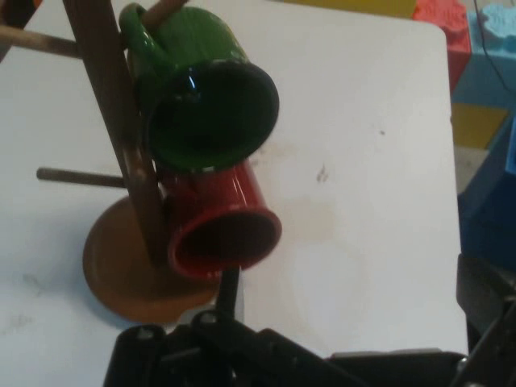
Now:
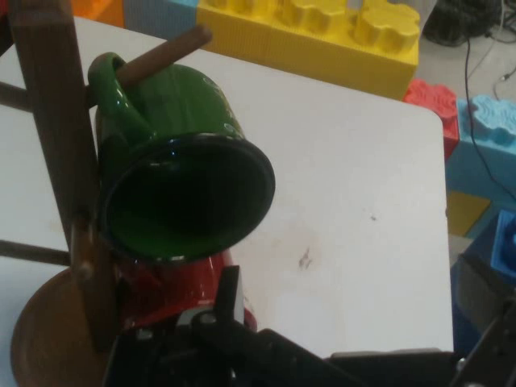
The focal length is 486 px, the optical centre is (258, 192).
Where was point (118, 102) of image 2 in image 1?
[146, 43]
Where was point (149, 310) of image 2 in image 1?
[190, 217]
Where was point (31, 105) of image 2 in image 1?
[80, 52]
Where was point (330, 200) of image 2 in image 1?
[340, 120]
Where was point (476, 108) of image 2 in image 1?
[486, 18]
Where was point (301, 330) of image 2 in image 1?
[322, 234]
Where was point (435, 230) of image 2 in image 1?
[441, 137]
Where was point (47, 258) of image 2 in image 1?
[104, 182]
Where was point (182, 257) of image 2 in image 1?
[212, 168]
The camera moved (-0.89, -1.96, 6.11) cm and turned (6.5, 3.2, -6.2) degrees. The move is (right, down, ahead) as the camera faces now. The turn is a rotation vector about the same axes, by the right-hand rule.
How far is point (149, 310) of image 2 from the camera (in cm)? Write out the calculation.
Same point in image 1: (190, 217)
Lens distortion: small
Corrected for the turn = (190, 217) rotated by (-6.5, -3.2, 6.2) degrees = (156, 264)
Shift in y = 264 - 310 = -46 px
Pixels from centre = 264 - 192 = 72 px
Depth = (focal length * move down - pixels from centre * move ahead) / shift = (486 * (-1.96) - 72 * 6.11) / (-46) = (-952.56 - 439.92) / (-46) = -1392.48 / (-46) = 30.3 cm
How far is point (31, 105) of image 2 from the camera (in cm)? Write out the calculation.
Same point in image 1: (80, 52)
Lens distortion: small
Corrected for the turn = (80, 52) rotated by (-6.5, -3.2, 6.2) degrees = (67, 88)
Shift in x = 67 - 31 = 36 px
Pixels from centre = 67 - 258 = -191 px
Depth = (focal length * move right - pixels from centre * move ahead) / shift = (486 * (-0.89) - (-191) * 6.11) / 36 = (-432.54 - (-1167.01)) / 36 = 734.47 / 36 = 20.4 cm
